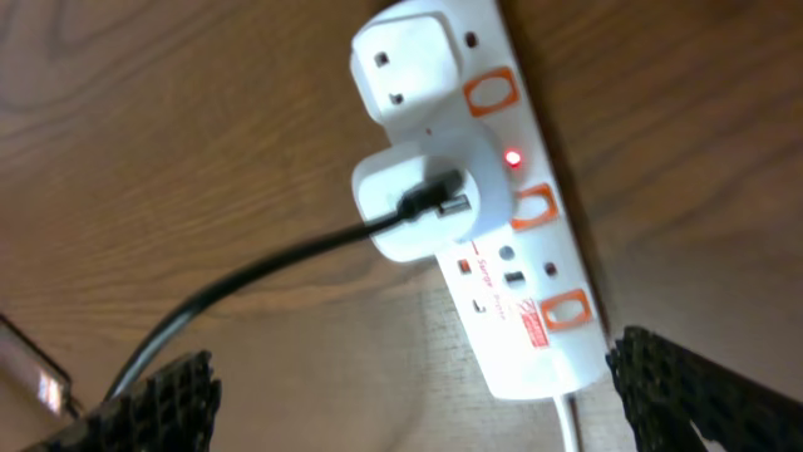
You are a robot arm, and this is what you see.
Centering the claw on the plug seen at (461,152) means moving it 0.9 inches to the right and 1.2 inches up.
The axial distance from the jaws to the plug seen at (461,152) is 3.3 inches.
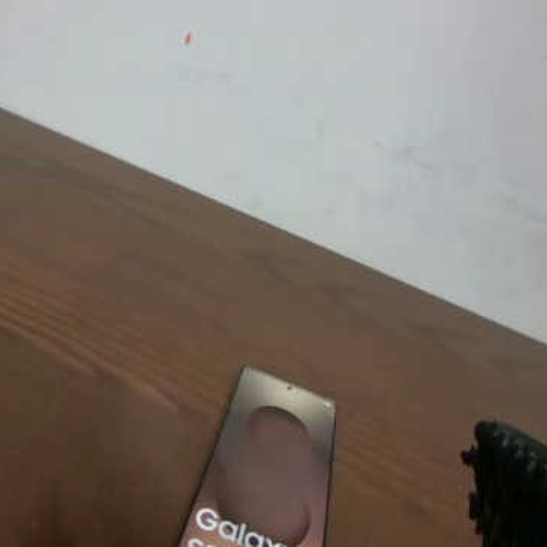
Centering the claw on the phone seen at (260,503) means moving it 0.4 inches to the right and 6.6 inches down.
The axial distance from the jaws to the phone is 4.8 inches.
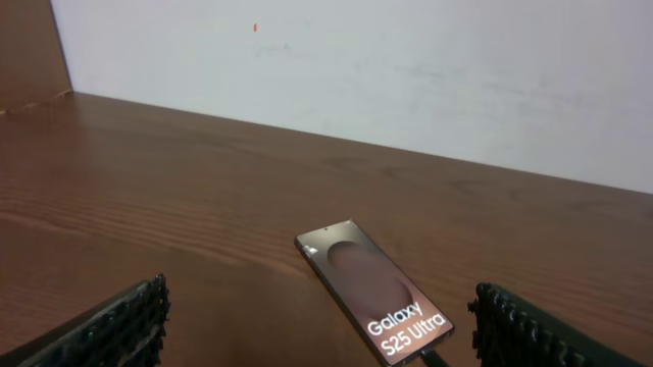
Centering the claw on the phone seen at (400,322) means moving it 2.4 inches to the right and 6.3 inches down.
The axial distance from the jaws to the phone is 5.2 inches.
